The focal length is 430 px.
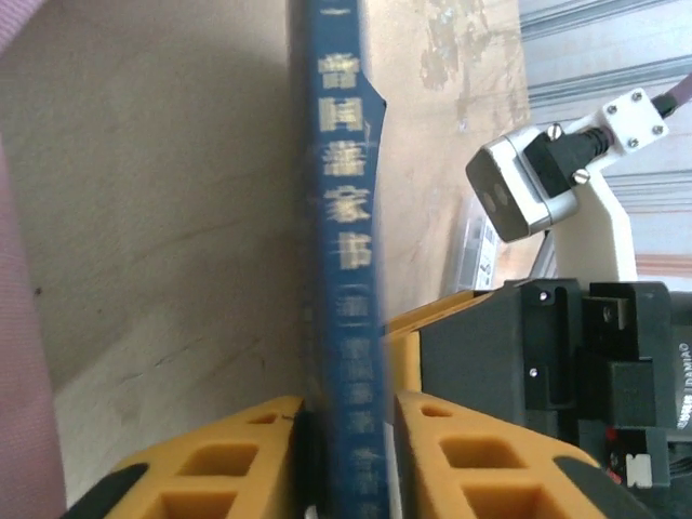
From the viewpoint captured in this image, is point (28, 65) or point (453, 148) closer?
point (28, 65)

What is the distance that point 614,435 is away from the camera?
106 millimetres

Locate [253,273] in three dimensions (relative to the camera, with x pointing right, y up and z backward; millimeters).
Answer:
(-31, -5, -146)

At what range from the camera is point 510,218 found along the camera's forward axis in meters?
0.153

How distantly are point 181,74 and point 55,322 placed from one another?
0.246 ft

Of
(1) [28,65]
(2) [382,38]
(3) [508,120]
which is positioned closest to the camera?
(1) [28,65]

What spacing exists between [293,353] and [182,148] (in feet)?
0.278

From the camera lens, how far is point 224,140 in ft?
0.442

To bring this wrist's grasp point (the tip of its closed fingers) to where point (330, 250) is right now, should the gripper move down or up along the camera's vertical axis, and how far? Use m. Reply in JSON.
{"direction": "up", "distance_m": 0.036}

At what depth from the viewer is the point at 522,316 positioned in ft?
0.390

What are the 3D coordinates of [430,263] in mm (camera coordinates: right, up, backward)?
(54, -2, -258)

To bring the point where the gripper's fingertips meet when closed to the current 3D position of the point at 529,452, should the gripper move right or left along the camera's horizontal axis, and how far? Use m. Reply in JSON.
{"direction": "right", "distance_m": 0.027}

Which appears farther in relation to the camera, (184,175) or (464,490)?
(184,175)

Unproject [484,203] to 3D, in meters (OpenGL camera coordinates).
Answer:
(0.057, 0.022, -0.170)

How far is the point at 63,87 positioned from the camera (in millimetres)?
98

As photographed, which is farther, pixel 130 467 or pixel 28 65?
pixel 28 65

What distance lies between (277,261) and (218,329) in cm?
3.3

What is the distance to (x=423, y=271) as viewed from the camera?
25.0cm

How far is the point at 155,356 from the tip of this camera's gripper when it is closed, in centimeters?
6.1

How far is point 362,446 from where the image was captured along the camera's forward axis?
6.1 cm

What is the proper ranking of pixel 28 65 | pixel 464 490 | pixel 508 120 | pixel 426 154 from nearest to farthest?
pixel 464 490, pixel 28 65, pixel 426 154, pixel 508 120

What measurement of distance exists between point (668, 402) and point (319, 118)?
0.103 metres

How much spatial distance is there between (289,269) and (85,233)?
0.072 m

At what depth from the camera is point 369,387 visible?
6.1cm

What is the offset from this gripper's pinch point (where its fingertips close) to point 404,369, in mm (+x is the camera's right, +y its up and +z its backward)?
(15, 4, -24)

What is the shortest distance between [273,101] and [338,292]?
110mm

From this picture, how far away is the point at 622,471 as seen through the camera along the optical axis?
4.12 inches
